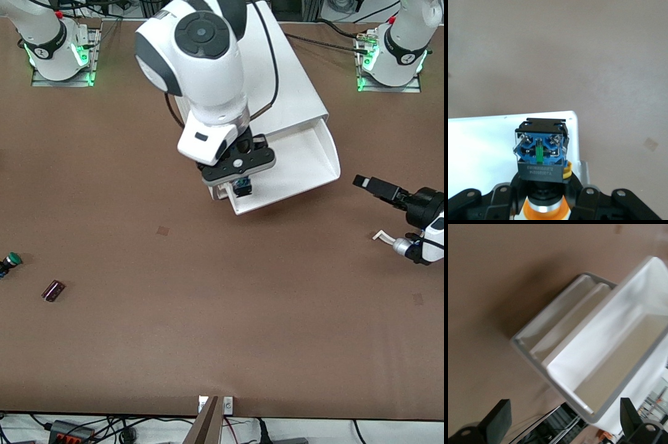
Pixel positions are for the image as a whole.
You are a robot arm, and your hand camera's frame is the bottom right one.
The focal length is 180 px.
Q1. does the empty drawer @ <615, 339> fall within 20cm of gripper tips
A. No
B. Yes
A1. A

